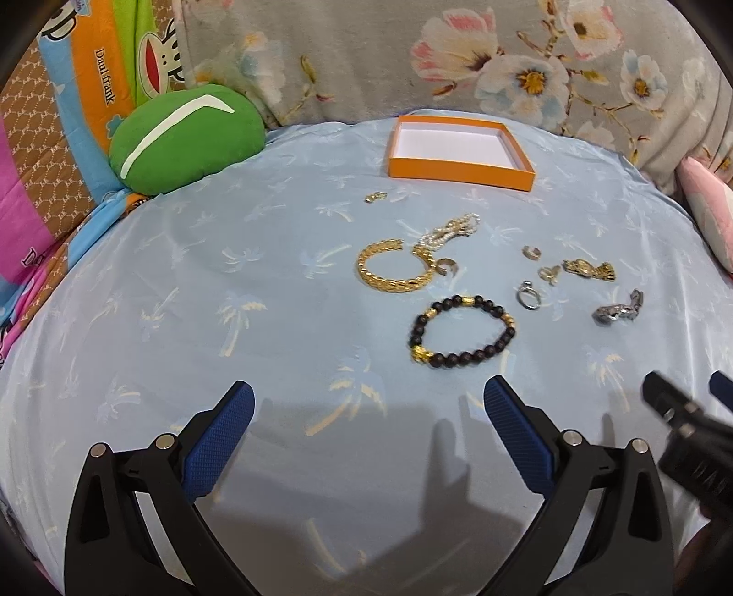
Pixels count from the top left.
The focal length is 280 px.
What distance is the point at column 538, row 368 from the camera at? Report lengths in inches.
~5.8 inches.
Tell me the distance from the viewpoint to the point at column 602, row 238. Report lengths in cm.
~25.4 centimeters.
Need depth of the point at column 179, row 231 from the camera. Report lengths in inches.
~11.4 inches.
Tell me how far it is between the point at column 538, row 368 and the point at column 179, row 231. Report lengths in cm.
~39.0 centimeters.
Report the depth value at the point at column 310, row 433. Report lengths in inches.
~5.1 inches.
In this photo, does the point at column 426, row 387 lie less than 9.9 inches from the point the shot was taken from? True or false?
True.
